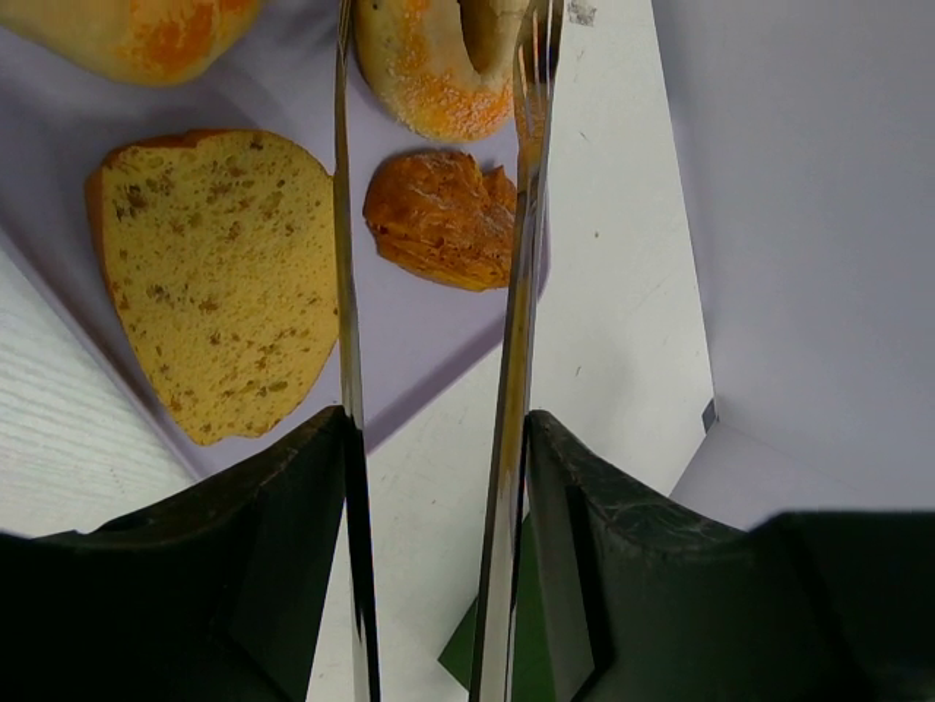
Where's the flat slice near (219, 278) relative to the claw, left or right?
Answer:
That's left.
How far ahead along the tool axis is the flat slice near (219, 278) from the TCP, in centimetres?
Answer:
Something like 5.1 centimetres.
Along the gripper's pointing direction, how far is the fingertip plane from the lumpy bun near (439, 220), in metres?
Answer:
Looks like 0.117 metres.
